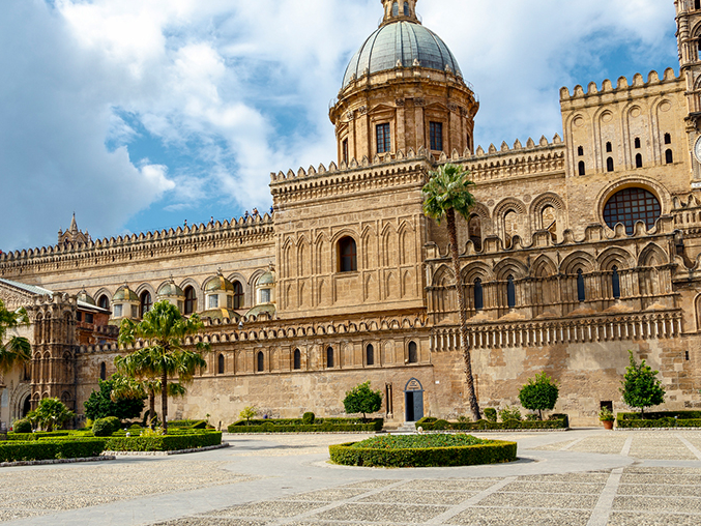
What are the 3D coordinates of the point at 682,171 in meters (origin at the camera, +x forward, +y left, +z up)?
(46.95, -19.55, 5.40)

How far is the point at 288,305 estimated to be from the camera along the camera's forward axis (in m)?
55.3

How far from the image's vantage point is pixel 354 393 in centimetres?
4432

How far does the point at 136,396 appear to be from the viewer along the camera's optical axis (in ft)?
153

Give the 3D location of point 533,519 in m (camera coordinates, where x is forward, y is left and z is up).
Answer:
(12.13, -2.74, -3.83)

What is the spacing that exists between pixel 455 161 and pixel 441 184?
10899 millimetres

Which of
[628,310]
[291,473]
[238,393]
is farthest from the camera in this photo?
[238,393]

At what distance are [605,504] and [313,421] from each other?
3096cm

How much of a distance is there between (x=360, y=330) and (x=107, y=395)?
1664cm

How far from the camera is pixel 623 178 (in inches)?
1899

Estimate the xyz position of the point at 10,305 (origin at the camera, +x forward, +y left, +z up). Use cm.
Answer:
(6057, 2574, -324)

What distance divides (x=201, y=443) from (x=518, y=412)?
56.8 ft

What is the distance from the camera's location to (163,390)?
39.5 metres

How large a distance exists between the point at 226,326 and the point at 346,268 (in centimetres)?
909

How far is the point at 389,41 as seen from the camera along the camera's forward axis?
62466 mm

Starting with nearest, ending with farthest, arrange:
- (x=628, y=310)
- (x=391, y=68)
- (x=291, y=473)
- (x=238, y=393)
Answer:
(x=291, y=473), (x=628, y=310), (x=238, y=393), (x=391, y=68)

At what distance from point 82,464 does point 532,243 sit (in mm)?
27564

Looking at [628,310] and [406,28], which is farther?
[406,28]

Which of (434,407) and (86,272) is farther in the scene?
(86,272)

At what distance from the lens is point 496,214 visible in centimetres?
5226

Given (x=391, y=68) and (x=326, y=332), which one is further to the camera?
(x=391, y=68)

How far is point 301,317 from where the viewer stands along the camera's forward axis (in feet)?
178

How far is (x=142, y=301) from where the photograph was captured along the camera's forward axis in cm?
6768
